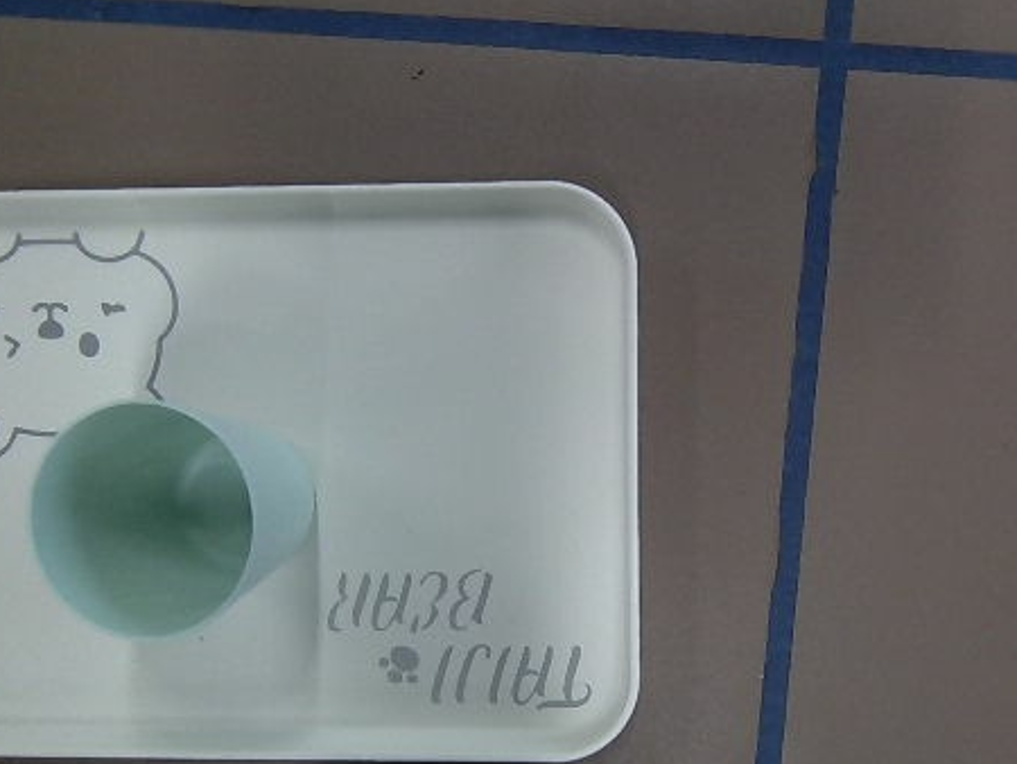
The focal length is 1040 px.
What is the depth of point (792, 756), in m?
0.410
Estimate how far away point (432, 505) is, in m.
0.410
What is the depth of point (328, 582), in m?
0.414
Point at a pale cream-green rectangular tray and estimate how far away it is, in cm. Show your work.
Position in the image: (482, 389)
Edge pixels: (267, 188), (267, 758)
Span in pixels = 758 - 188 = 570 px
Physical span ≈ 22.3 cm
Depth = focal length · physical span / span in pixels = 1040 · 22.3 / 570 = 40.7 cm
